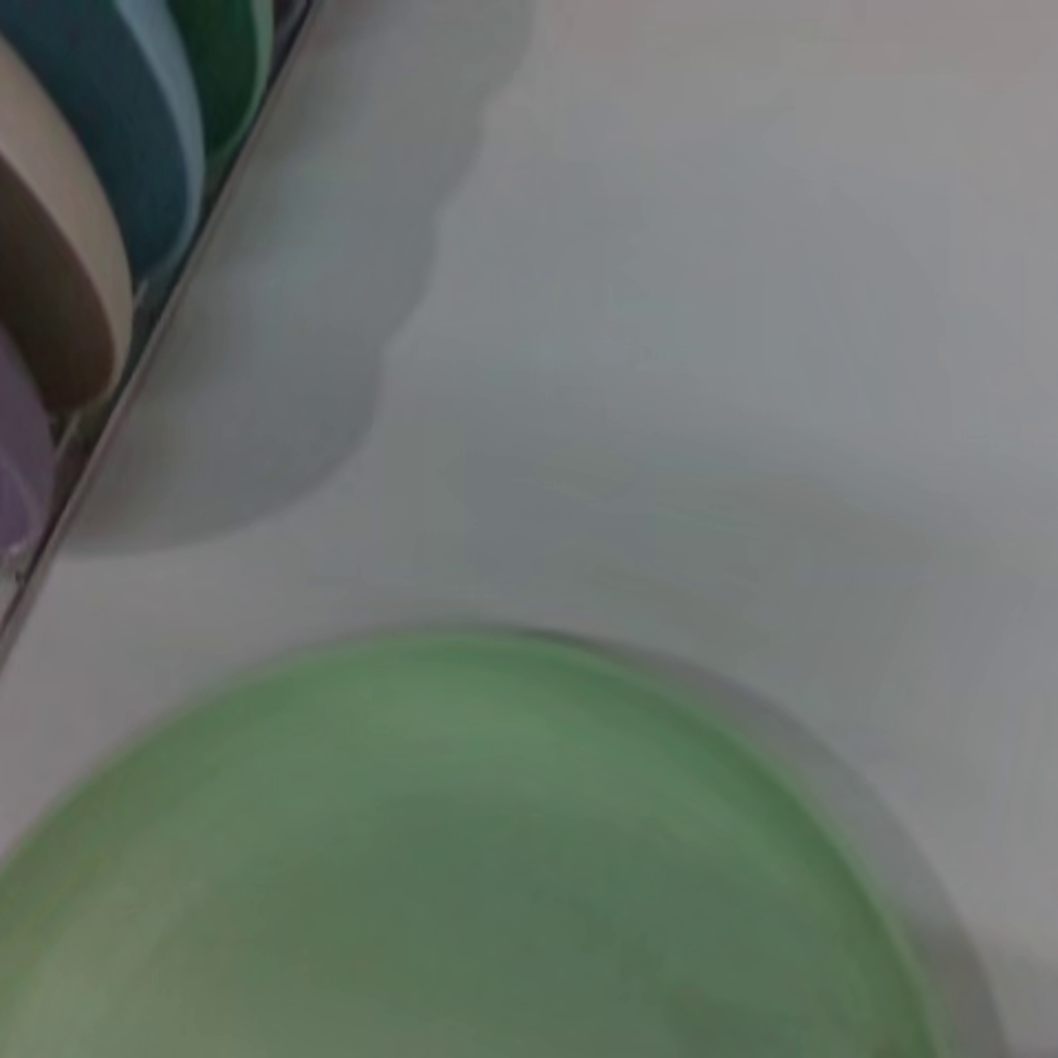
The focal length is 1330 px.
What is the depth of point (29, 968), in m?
0.276
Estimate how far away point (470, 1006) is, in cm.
26.3
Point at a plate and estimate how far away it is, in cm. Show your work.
Position in the image: (437, 871)
Endpoints: (18, 846), (838, 846)
Apparent size = 838 - 18 = 820 px
True size: about 16.8 cm
Depth = focal length * true size / apparent size = 1330 * 16.8 / 820 = 27.2 cm
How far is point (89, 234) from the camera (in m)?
0.252
